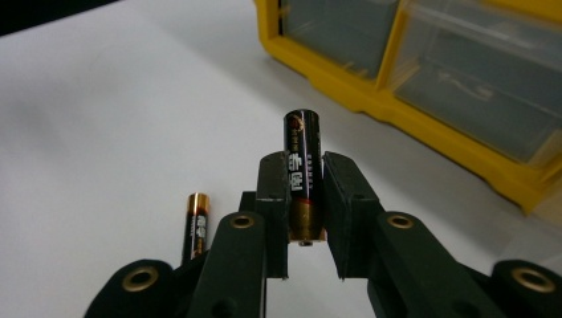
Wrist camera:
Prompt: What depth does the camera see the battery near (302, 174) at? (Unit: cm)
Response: 8.7 cm

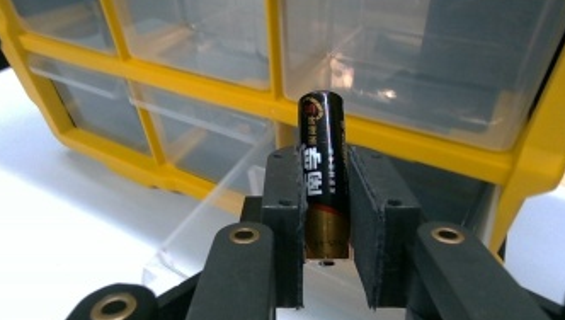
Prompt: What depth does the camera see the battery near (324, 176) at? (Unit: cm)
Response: 8.7 cm

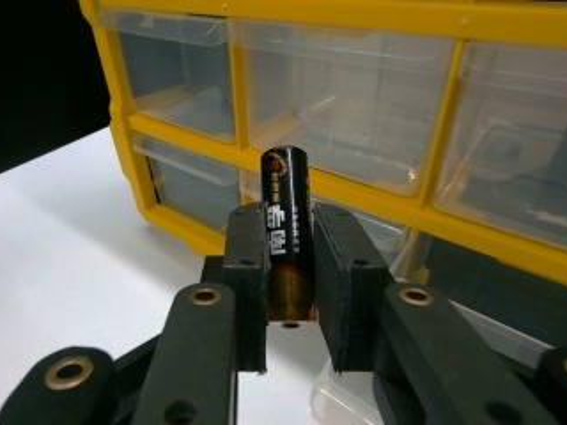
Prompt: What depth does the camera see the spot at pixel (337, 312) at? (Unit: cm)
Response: 7.6 cm

